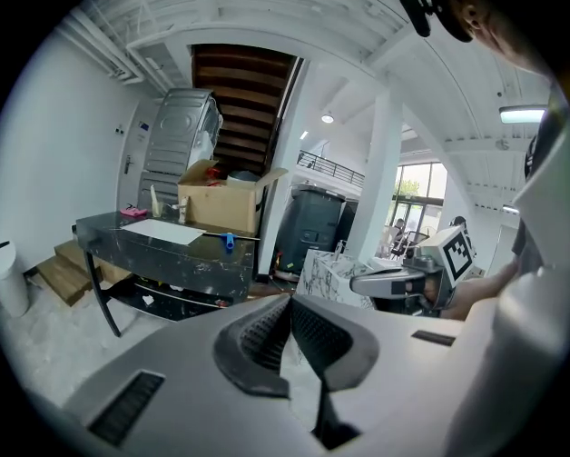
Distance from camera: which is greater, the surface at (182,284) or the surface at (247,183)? The surface at (247,183).
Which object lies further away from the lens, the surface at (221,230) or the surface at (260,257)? The surface at (260,257).
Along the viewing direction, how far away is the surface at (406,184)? ~17.6 ft.
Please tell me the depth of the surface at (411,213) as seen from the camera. ~16.5 ft.
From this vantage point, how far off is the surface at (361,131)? ~17.2 ft.
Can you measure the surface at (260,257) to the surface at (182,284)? ~2.8 ft.
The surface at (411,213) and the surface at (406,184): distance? ~5.1 ft.
